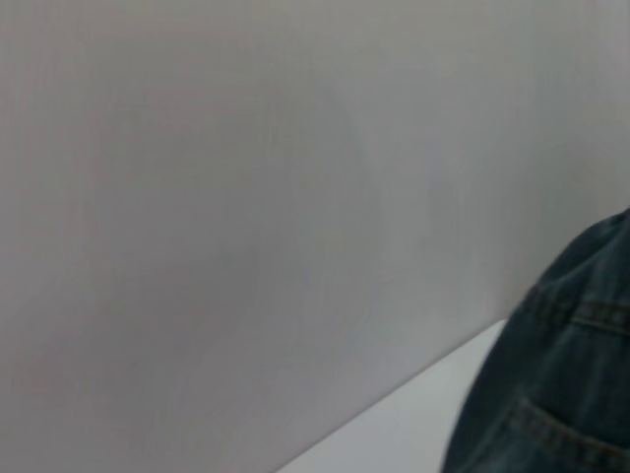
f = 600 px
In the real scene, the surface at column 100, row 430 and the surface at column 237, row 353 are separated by 102 mm, point to point.
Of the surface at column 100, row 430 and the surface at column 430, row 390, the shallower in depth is the surface at column 100, row 430.
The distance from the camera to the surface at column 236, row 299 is 405 mm.
